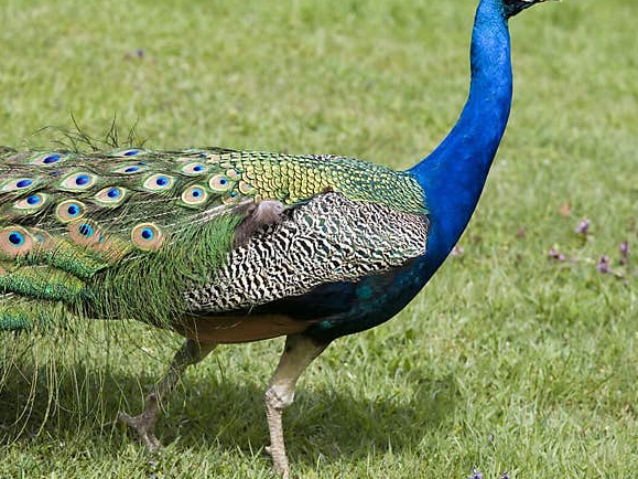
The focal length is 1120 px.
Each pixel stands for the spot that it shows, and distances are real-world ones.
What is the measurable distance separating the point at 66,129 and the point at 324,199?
3411 mm

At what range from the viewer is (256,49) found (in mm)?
8729

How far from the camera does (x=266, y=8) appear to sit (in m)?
9.59

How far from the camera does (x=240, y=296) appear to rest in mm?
3588

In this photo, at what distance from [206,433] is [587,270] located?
2570 mm

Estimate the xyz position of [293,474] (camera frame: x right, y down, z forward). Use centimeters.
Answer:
(-9, 86, 414)

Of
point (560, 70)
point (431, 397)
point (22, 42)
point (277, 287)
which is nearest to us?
point (277, 287)

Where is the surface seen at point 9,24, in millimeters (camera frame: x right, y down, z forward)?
(-2289, -1586, 8214)

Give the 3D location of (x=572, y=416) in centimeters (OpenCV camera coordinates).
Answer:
(105, 73, 470)

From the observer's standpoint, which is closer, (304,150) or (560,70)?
(304,150)

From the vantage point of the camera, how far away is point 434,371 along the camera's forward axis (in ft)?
16.3

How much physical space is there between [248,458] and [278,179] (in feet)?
3.61

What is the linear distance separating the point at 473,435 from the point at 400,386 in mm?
452

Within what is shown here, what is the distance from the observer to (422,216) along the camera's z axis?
12.6ft

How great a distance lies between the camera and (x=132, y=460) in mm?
4037

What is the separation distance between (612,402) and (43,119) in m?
3.84

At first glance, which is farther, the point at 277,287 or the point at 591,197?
the point at 591,197

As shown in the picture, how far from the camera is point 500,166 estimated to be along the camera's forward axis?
7.44 meters

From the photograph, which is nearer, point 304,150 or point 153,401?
point 153,401

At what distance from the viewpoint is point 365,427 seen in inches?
176

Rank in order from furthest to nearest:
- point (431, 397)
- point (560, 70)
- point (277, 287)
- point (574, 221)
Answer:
1. point (560, 70)
2. point (574, 221)
3. point (431, 397)
4. point (277, 287)

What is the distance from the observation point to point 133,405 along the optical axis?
176 inches

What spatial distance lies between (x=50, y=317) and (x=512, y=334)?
2.51 meters
